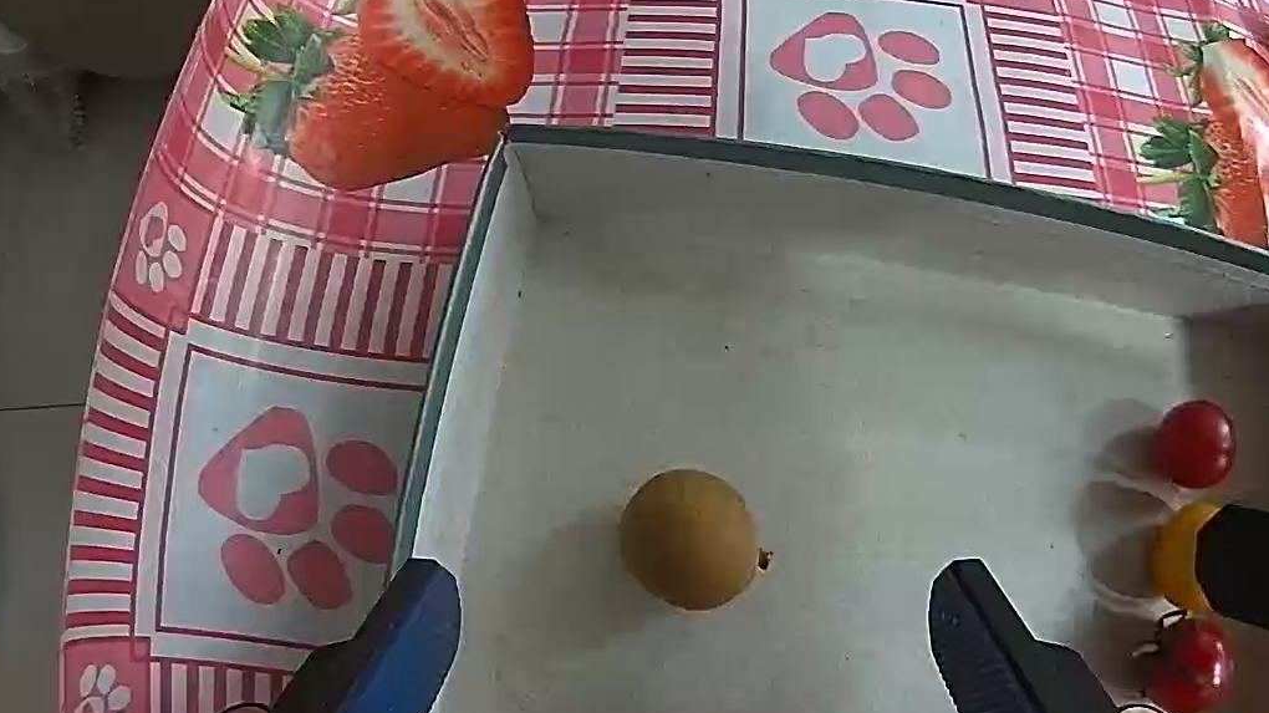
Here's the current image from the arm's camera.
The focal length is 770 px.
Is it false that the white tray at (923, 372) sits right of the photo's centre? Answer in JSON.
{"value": "no"}
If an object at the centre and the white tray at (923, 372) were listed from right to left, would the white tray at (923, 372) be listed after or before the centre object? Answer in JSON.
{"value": "before"}
